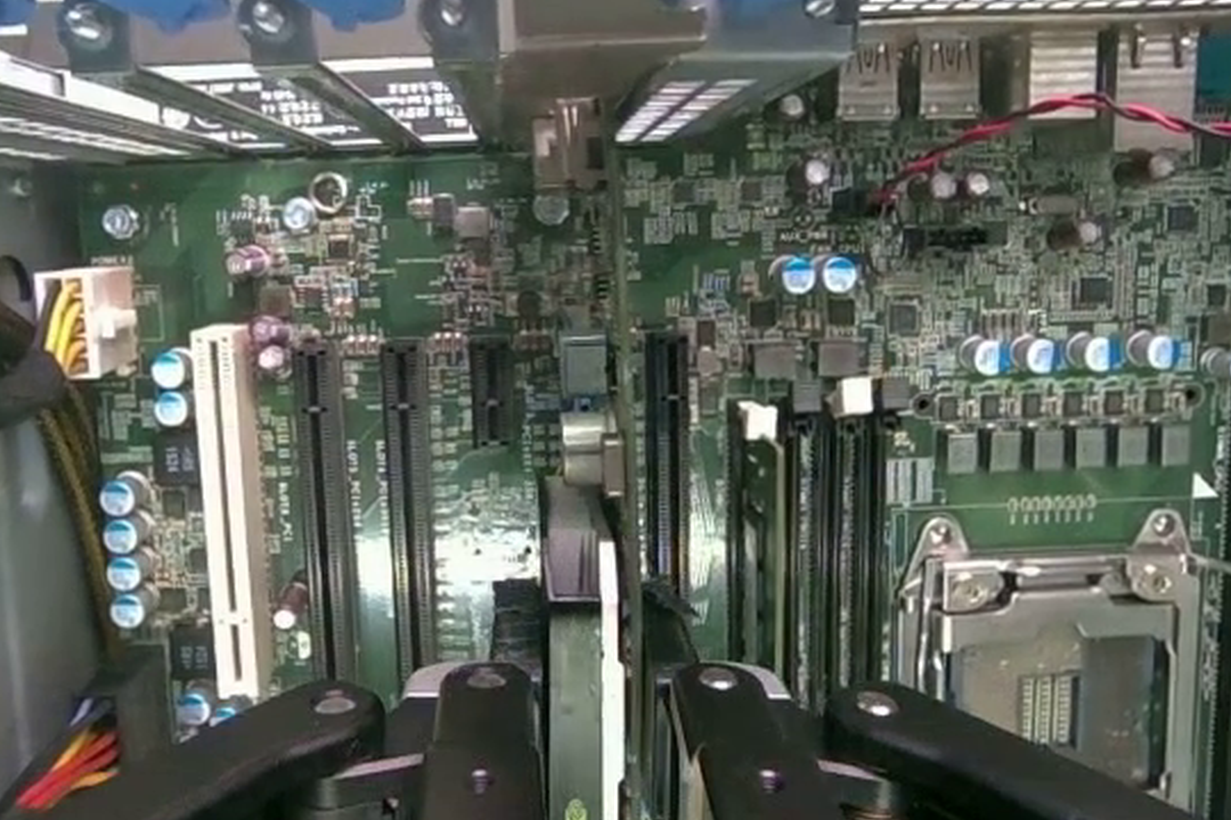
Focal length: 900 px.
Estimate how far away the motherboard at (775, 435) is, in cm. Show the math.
Real size ≈ 27.5 cm
Opposite edges: (97, 385), (1227, 469)
Size in the image = sqrt((1227 - 97)^2 + (469 - 385)^2) = 1133 px
Depth = focal length * real size / size in the image = 900 * 27.5 / 1133 = 21.8 cm
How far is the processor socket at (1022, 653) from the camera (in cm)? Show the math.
Real size ≈ 7.7 cm
Opposite edges: (897, 648), (1198, 660)
Size in the image = sqrt((1198 - 897)^2 + (660 - 648)^2) = 301 px
Depth = focal length * real size / size in the image = 900 * 7.7 / 301 = 23.0 cm
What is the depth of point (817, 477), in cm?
21.4
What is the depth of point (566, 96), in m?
0.138
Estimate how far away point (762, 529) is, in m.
0.206
